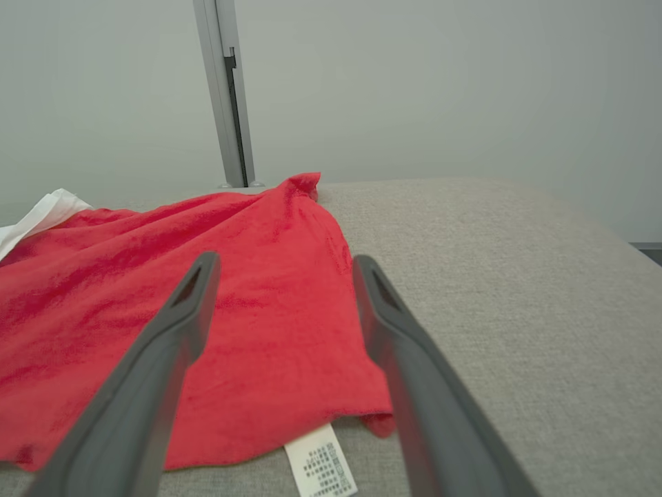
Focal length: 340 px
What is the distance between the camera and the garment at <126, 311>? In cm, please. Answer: 21.6 cm
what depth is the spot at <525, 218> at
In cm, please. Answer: 35.5 cm
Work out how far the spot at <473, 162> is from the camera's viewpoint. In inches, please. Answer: 28.2 in
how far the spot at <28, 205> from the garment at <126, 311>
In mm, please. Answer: 334 mm
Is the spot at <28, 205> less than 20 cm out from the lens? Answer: No
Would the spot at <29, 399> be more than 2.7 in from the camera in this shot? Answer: Yes
